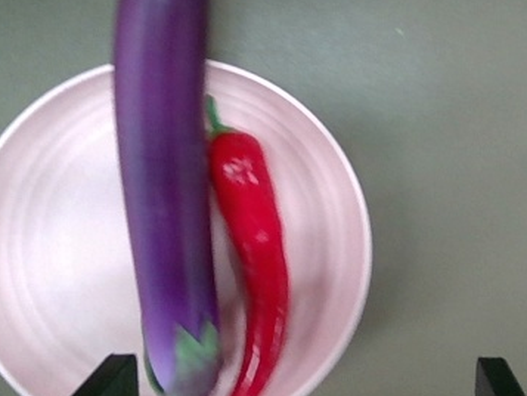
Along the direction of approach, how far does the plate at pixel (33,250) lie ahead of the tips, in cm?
The axial distance from the jaws to the plate is 12.2 centimetres.

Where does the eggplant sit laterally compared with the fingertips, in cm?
Laterally, the eggplant lies away from the gripper tips by 7.1 centimetres to the left.

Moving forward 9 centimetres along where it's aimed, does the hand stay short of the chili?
Yes.

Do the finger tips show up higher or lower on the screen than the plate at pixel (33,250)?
In the image, the finger tips appear lower than the plate at pixel (33,250).

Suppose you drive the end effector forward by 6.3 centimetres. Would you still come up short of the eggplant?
Yes.

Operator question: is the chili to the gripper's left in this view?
Yes.

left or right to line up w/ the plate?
Aligning the TCP with the plate requires a shift to the left.

